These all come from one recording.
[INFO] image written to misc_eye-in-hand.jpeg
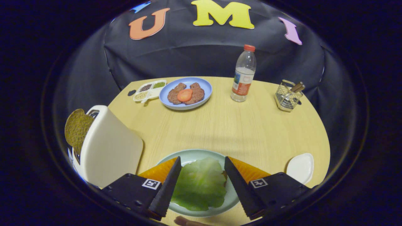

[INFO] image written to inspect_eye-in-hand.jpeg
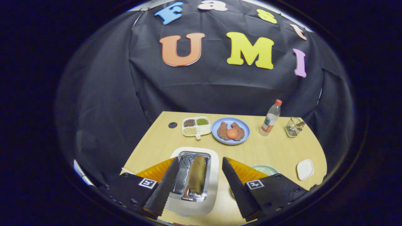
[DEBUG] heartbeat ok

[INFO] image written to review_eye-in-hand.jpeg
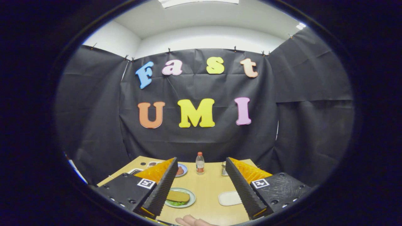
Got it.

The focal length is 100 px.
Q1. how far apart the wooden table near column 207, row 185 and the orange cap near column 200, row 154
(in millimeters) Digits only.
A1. 272

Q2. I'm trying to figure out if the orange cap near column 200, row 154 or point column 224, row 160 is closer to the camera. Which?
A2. orange cap near column 200, row 154

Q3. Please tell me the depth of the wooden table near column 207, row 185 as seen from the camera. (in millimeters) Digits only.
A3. 513

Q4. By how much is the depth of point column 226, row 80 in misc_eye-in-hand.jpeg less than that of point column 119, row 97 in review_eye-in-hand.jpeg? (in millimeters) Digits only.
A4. 409

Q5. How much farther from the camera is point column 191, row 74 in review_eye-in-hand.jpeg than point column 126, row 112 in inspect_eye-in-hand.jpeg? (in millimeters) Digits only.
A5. 398

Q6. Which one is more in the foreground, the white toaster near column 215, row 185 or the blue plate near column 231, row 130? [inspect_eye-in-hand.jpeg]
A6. white toaster

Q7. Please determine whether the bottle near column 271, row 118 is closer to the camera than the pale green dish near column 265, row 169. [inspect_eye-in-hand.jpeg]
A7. Nope.

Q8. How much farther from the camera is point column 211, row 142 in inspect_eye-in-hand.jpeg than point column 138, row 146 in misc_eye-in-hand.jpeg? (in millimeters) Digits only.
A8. 261

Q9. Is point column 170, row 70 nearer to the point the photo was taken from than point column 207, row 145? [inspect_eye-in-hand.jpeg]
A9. Nope.

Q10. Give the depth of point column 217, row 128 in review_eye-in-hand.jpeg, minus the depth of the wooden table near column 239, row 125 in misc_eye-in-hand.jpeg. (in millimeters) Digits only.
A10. 694

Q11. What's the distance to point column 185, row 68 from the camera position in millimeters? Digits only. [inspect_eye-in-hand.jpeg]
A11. 613

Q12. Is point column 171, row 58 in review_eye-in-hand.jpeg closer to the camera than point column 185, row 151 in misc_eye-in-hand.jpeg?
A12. Nope.

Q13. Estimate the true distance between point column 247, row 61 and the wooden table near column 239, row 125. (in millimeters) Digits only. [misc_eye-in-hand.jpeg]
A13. 224

